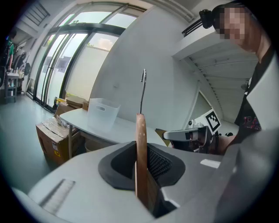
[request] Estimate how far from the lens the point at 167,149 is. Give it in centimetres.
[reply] 7.1 cm
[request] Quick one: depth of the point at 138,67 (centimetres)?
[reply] 109.5 cm
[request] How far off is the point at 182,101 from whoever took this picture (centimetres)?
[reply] 149.4 cm
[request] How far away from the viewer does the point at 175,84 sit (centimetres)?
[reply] 134.5 cm
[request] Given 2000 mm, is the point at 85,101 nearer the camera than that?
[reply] Yes
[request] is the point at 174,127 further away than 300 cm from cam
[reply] No
